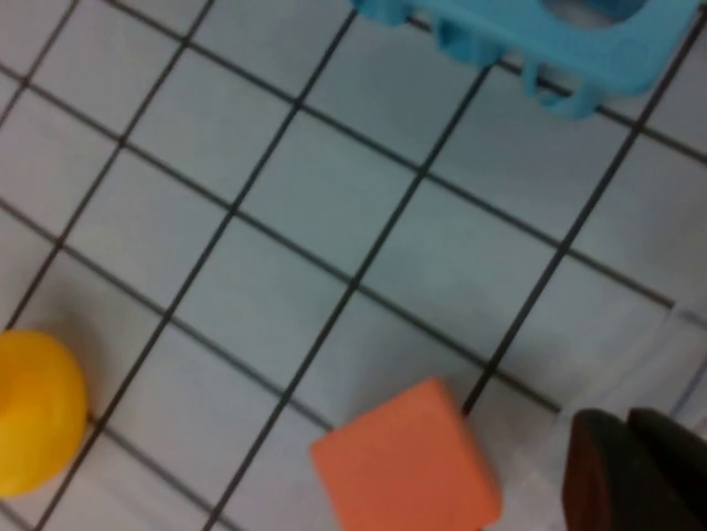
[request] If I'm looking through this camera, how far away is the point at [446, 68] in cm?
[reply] ~22.6 cm
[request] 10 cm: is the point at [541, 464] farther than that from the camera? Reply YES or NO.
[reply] YES
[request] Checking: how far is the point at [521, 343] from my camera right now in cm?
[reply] ~20.9 cm
